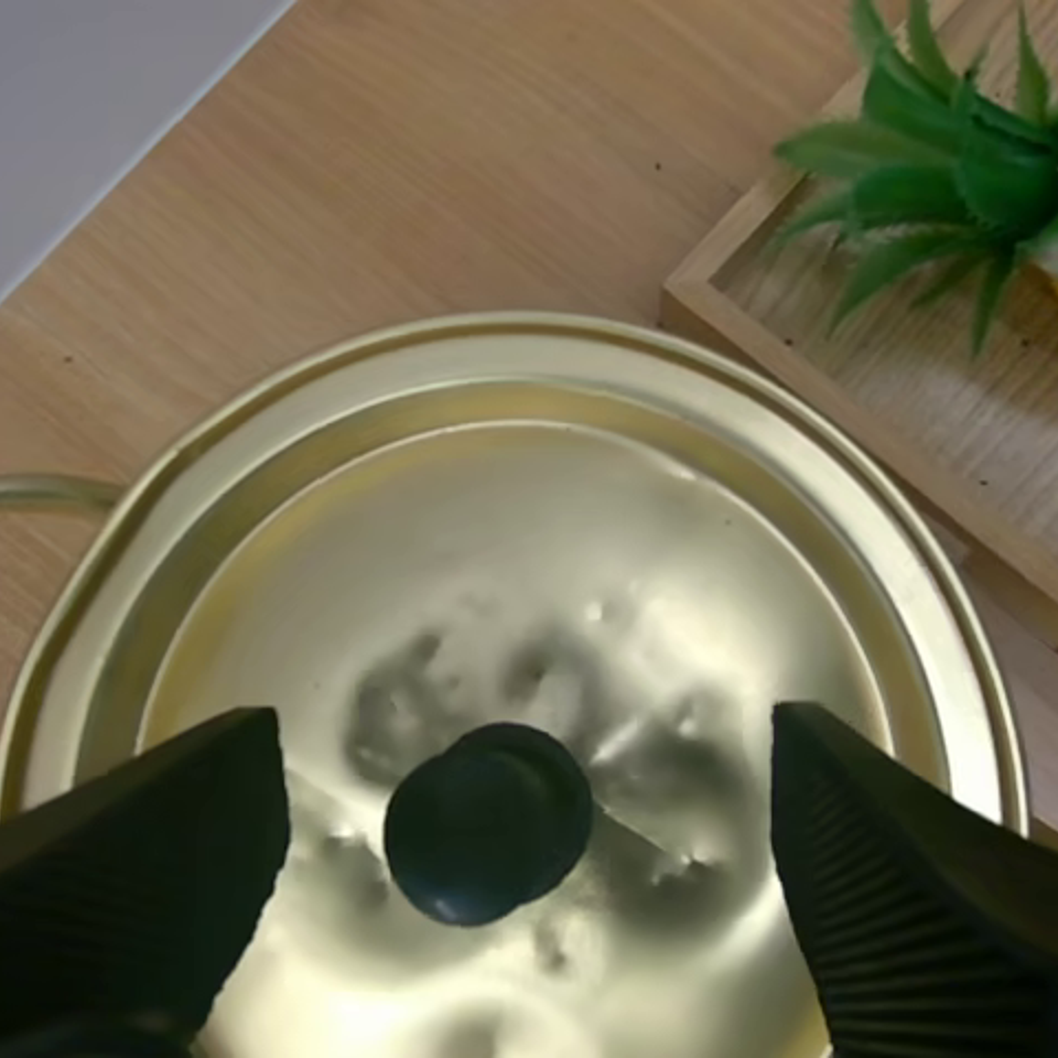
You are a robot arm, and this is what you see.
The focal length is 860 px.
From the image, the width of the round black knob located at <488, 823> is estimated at 33 mm.
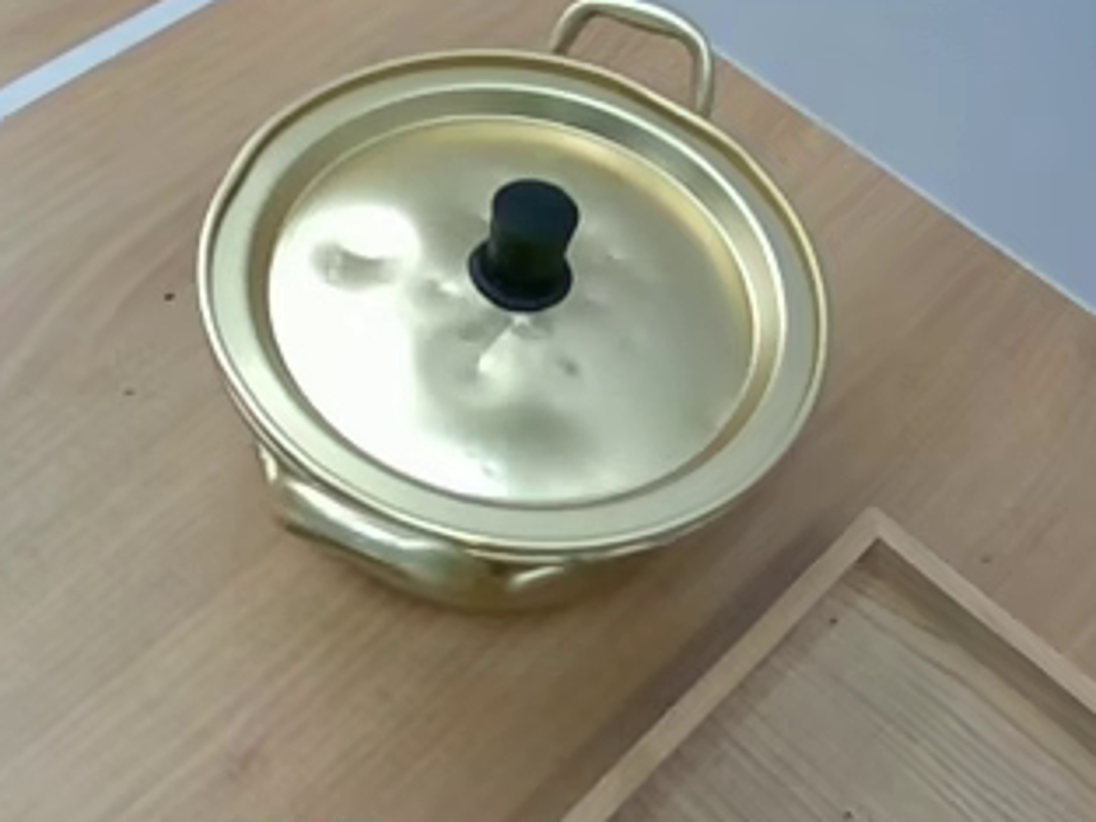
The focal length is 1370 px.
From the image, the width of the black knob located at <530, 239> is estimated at 22 mm.
